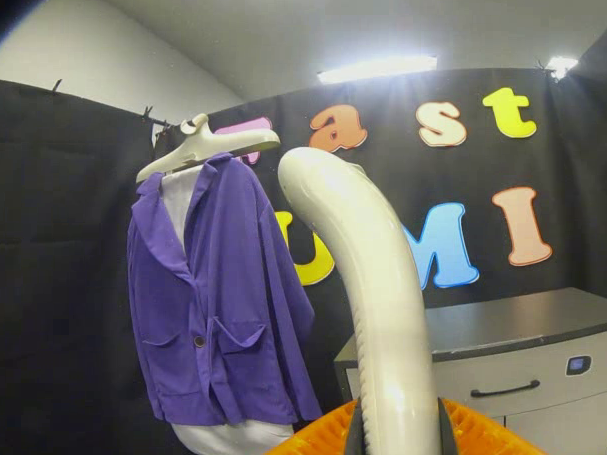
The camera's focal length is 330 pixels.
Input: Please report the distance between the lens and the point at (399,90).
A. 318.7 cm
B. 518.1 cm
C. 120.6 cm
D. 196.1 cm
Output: C
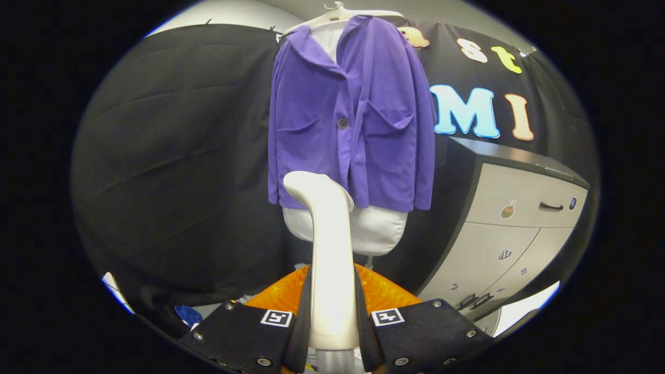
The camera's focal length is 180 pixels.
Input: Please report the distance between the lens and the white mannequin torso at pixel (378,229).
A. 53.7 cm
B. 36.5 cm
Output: B
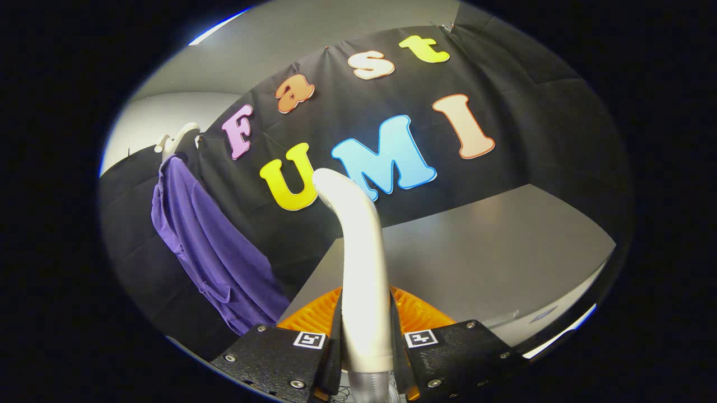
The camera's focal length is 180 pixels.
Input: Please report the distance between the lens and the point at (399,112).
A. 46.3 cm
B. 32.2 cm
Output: A
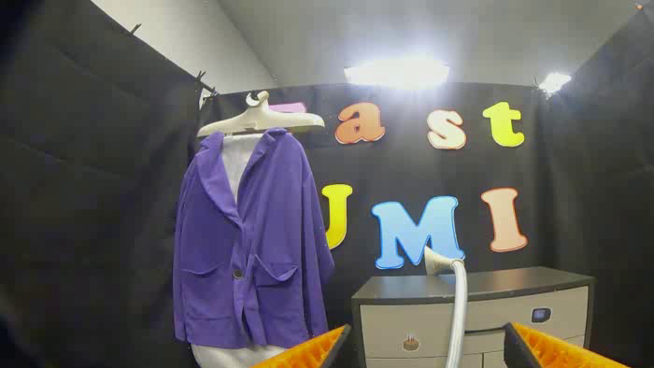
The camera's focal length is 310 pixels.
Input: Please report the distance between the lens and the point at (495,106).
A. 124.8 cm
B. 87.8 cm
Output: A
